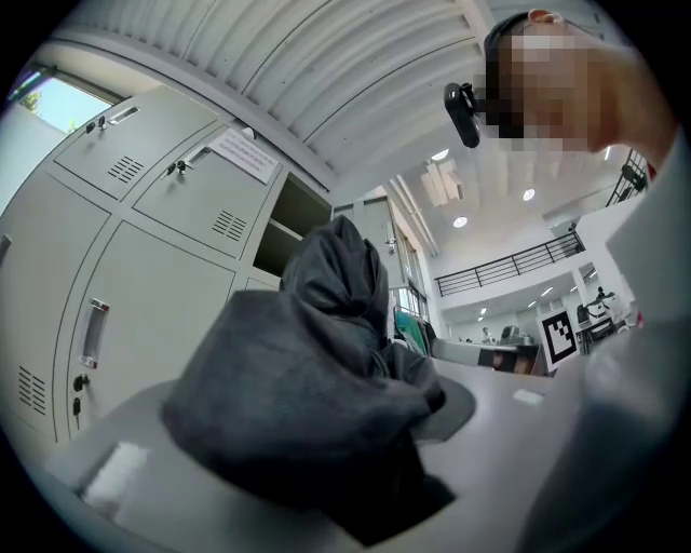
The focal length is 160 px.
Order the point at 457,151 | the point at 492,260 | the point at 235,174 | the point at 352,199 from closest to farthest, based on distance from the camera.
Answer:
1. the point at 235,174
2. the point at 352,199
3. the point at 457,151
4. the point at 492,260

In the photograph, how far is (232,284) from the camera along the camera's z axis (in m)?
0.303

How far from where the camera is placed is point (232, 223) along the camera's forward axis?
1.096 feet

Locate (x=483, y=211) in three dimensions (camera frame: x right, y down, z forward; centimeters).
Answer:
(504.1, -232.8, 465.0)

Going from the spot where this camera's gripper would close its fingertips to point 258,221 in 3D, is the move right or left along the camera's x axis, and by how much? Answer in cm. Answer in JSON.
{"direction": "left", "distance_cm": 23.5}

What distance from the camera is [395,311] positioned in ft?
6.682

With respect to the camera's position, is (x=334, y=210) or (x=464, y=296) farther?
(x=464, y=296)

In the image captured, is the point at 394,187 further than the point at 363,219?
Yes

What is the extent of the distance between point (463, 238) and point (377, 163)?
235.23 inches

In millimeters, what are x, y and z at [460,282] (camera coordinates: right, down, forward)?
(4223, 271, 5208)

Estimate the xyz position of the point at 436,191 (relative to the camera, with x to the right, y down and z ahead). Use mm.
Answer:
(2793, -2529, 4241)

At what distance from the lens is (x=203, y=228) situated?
0.908ft

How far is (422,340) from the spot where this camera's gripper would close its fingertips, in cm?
221.8

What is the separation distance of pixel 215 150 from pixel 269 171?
0.182 metres

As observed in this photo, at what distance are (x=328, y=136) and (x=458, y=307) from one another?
6138 mm

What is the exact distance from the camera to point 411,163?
1.230 meters

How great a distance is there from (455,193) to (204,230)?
5.830 meters

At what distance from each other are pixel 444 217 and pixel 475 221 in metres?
1.445

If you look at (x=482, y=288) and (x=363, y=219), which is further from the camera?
(x=482, y=288)

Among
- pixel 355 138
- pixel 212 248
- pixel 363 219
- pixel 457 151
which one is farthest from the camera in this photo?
pixel 457 151

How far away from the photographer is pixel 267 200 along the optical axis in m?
0.429

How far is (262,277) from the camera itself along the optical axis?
0.363 m

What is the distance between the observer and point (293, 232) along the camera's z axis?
0.556 m

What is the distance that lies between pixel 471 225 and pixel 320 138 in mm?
6591

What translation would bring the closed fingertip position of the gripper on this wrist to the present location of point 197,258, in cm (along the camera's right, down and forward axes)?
(-29.8, -8.6, 14.6)

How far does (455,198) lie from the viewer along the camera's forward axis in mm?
4347

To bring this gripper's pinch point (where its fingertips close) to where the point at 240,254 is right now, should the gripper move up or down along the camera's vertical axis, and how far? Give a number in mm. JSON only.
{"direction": "up", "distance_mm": 100}
